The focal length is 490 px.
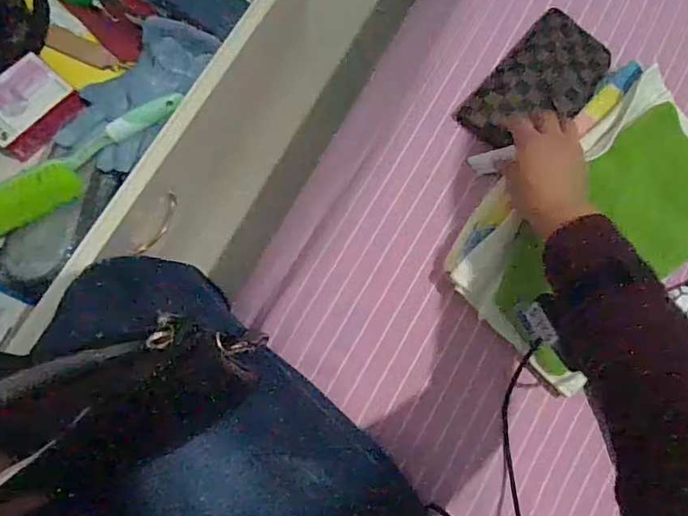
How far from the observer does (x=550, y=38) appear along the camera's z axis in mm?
550

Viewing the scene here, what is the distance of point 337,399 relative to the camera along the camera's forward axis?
0.490 m

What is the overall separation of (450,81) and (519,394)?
355mm

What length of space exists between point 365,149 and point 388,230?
0.390ft

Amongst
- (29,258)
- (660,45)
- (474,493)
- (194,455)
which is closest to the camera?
(194,455)

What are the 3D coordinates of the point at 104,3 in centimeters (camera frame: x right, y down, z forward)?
(-35.3, -37.9, 80.0)

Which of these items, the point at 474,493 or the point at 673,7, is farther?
the point at 673,7

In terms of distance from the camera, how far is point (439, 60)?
58.2cm

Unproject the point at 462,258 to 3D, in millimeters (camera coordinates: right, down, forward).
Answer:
(119, 1, 480)

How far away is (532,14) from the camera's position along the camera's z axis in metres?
0.571

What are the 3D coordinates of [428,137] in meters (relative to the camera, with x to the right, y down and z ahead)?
(0.096, -0.133, 0.549)

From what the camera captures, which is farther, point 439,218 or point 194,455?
point 439,218

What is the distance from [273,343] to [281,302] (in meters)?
0.051

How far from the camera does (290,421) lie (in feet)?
1.335

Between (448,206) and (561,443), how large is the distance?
279 millimetres

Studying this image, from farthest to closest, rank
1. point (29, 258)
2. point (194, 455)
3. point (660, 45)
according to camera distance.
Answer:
point (29, 258) → point (660, 45) → point (194, 455)

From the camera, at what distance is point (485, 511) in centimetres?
48.1

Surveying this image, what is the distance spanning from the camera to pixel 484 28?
1.875ft

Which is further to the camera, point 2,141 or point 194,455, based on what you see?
point 2,141

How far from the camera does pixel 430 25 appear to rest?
2.050 feet

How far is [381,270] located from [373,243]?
0.030 m

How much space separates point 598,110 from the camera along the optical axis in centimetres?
51.7

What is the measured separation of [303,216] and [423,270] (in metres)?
0.181
